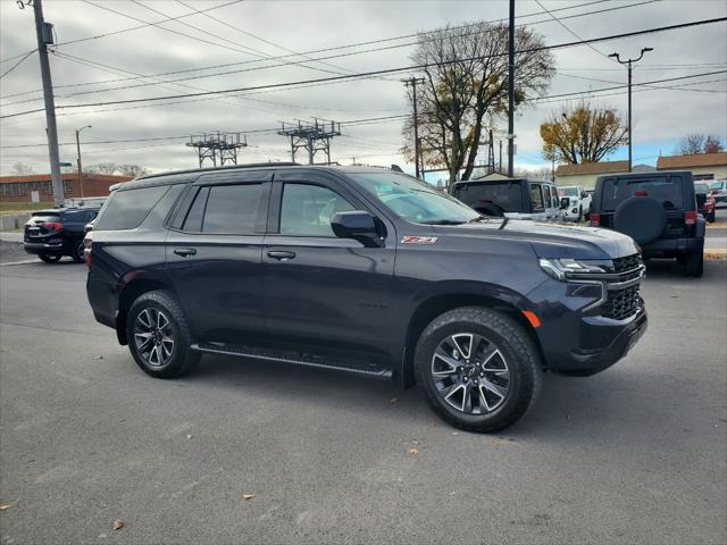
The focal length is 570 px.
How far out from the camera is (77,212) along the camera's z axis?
57.1 feet

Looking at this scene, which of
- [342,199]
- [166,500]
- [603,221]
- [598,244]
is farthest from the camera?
[603,221]

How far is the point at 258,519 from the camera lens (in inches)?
116

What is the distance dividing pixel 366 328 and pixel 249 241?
1.30 meters

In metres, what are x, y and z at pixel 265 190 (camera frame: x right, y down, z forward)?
(-0.83, -0.69, 4.82)

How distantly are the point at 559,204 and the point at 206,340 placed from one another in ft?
35.2

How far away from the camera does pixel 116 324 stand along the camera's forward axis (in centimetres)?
563

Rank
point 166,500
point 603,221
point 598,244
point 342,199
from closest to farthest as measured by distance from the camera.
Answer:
point 166,500, point 598,244, point 342,199, point 603,221

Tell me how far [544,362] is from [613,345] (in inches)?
17.5

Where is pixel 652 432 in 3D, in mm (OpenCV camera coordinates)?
(1942, 1072, 3855)

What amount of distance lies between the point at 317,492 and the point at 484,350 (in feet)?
4.79

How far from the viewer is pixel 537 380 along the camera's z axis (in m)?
3.73

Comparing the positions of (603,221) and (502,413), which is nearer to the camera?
(502,413)

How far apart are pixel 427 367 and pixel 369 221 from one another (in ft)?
3.61

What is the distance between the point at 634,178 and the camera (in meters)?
10.3

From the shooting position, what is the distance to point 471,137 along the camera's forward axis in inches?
1654

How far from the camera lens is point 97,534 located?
286cm

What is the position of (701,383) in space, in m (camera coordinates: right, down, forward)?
(2.82, 0.92, 4.79)

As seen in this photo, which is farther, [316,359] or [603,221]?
[603,221]

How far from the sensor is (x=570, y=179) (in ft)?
219

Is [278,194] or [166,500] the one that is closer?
[166,500]

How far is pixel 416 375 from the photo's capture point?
13.5 ft

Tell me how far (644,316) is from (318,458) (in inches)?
101
